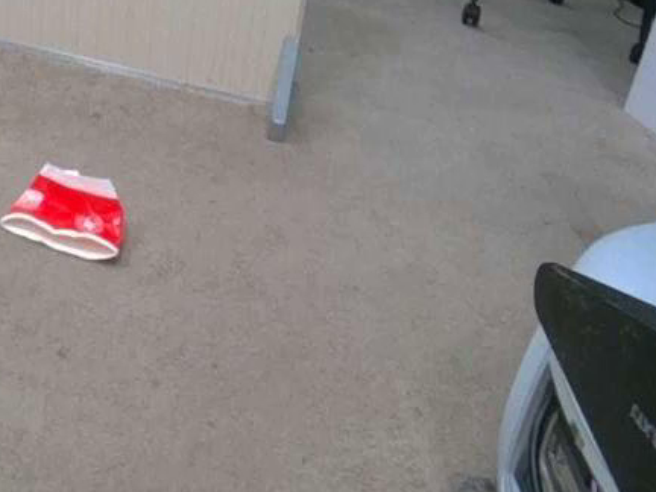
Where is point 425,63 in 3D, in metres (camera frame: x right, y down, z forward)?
(0.238, -0.346, 1.979)

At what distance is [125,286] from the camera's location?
0.918m

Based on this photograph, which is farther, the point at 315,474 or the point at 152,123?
the point at 152,123

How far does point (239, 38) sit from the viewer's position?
4.758 feet

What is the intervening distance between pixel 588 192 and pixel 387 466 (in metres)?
0.923

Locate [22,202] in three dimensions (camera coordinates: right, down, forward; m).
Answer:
(-0.420, -0.046, 0.969)

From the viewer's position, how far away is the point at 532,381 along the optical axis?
730mm

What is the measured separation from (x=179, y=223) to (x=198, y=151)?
221 millimetres

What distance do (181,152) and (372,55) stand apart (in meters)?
0.797

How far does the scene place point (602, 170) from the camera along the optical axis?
1.695 meters

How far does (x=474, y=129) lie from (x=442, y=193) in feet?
1.107

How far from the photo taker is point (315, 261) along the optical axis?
1.089 metres

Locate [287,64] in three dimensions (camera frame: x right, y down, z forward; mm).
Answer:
(-80, -256, 1424)

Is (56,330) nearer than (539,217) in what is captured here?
Yes

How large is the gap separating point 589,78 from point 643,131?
30.2cm

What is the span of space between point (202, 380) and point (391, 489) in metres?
0.222

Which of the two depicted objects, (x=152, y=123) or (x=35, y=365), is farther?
(x=152, y=123)

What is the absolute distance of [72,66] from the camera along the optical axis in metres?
1.397

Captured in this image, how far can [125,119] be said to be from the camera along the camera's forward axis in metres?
1.280

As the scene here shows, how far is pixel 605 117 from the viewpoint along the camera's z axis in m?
2.017

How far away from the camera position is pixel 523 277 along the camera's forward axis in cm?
122.8
